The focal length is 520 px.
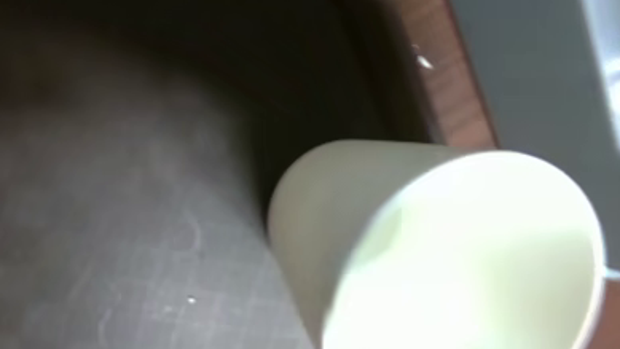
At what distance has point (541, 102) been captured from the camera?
0.181m

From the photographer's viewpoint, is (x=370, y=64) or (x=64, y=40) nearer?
(x=64, y=40)

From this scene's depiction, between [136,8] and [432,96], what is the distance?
0.107 meters

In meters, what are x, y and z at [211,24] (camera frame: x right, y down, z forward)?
(-0.031, -0.047, 0.166)

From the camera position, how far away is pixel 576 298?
0.130 meters

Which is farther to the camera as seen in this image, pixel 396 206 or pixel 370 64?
pixel 370 64

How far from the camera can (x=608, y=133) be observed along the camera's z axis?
163 mm

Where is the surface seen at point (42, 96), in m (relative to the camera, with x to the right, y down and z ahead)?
(-0.080, -0.023, 0.154)

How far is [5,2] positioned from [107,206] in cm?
6.5

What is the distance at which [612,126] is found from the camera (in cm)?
16.0

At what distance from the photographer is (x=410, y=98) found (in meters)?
0.193

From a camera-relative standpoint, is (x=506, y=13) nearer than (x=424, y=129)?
Yes

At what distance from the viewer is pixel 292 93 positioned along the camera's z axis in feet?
0.586

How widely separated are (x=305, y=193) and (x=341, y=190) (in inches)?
0.97

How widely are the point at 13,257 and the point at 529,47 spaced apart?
0.179 meters

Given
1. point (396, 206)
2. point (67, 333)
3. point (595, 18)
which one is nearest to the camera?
point (396, 206)

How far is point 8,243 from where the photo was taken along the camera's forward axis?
0.519ft

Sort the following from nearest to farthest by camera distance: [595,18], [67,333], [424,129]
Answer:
[595,18]
[67,333]
[424,129]

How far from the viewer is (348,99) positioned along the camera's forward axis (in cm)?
18.6

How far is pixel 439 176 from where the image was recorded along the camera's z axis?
104 mm

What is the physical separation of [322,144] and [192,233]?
5.5 cm

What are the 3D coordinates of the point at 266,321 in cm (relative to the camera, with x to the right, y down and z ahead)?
(-1.6, 5.6, 19.3)

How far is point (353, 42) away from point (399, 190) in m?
0.092
